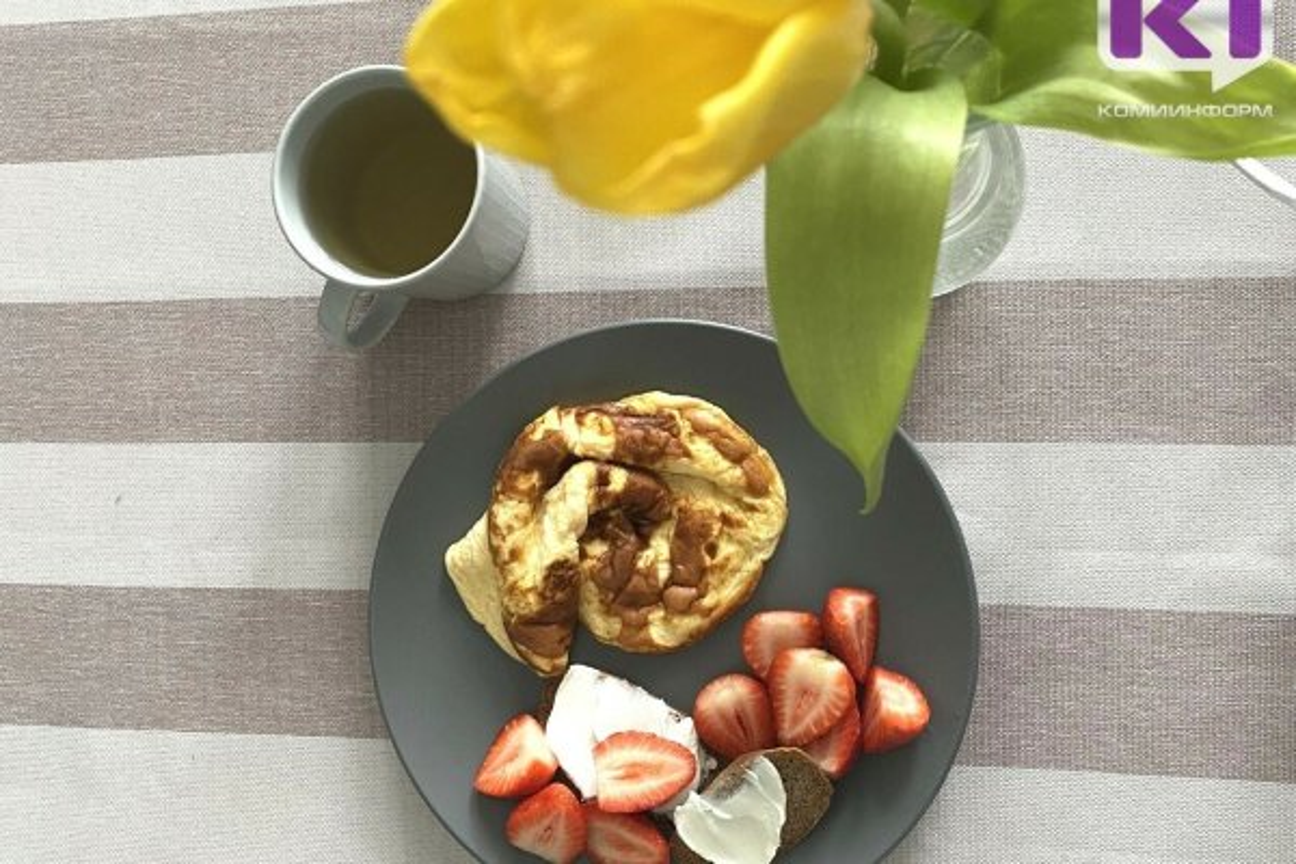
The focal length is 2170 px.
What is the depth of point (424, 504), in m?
0.93
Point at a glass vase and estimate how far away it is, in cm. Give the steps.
Pixel: (981, 204)
Opposite edges: (955, 288), (1003, 126)
Span in the image = √((1003 - 955)² + (288 - 126)²) = 169 px
Real span ≈ 6.7 cm
Depth = focal length · real span / span in the image = 2170 · 6.7 / 169 = 86.0 cm
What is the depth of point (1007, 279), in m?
0.92
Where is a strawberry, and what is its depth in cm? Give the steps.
Pixel: (640, 772)
Opposite edges: (597, 778), (696, 763)
Span in the image = √((696 - 597)² + (778 - 763)²) = 100 px
Real span ≈ 4.1 cm
Depth = focal length · real span / span in the image = 2170 · 4.1 / 100 = 89.0 cm
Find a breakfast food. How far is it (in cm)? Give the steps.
Pixel: (618, 528)
Opposite edges: (463, 597), (774, 467)
Span in the image = √((774 - 463)² + (597 - 467)²) = 337 px
Real span ≈ 13.9 cm
Depth = focal length · real span / span in the image = 2170 · 13.9 / 337 = 89.5 cm
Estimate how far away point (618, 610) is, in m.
0.90
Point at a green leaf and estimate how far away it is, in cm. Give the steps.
Pixel: (860, 258)
Opposite edges: (865, 504), (886, 85)
Span in the image = √((886 - 865)² + (504 - 85)²) = 420 px
Real span ≈ 12.2 cm
Depth = focal length · real span / span in the image = 2170 · 12.2 / 420 = 63.0 cm
